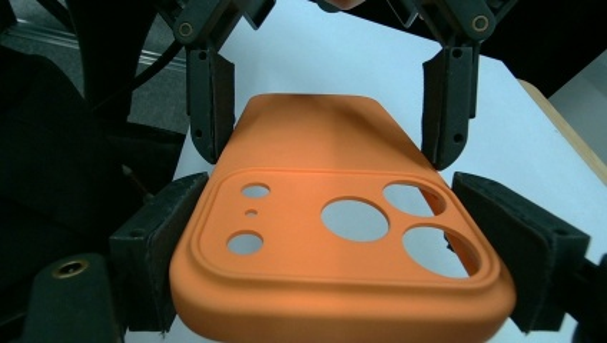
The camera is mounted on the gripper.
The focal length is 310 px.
What's nearer the camera in this picture, the case at (337, 236) or the point at (93, 227)?
Answer: The case at (337, 236) and the point at (93, 227) differ in depth, and the closer of them is the case at (337, 236).
I want the one farther from the camera, the point at (85, 90) or the point at (494, 200).
Answer: Between the point at (494, 200) and the point at (85, 90), the one that lies farther from the camera is the point at (85, 90).
Can you tell me whether the point at (262, 117) or the point at (254, 140) is closer to the camera?
Answer: Out of the point at (262, 117) and the point at (254, 140), closest to the camera is the point at (254, 140).
The point at (381, 187) vs the point at (271, 125): is the first one nearer the camera? Answer yes or no.
Answer: Yes.
